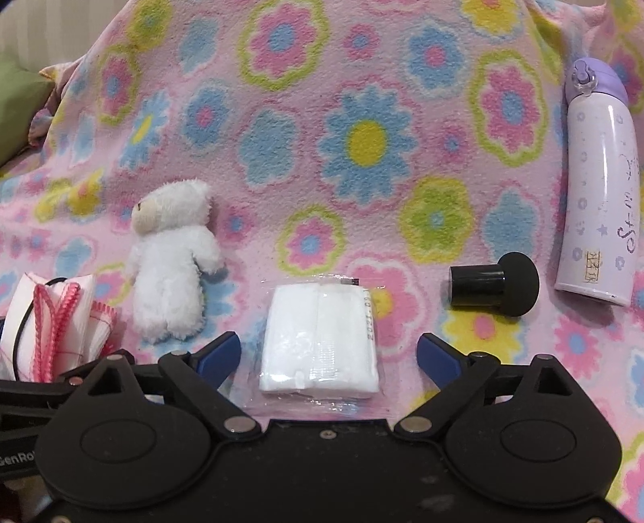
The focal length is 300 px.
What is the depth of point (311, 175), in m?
0.193
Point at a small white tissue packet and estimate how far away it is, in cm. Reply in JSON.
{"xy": [318, 351], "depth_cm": 11.7}
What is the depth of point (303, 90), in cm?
17.6
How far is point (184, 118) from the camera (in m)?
0.192
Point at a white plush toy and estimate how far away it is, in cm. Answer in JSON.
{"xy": [175, 238], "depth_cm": 16.8}
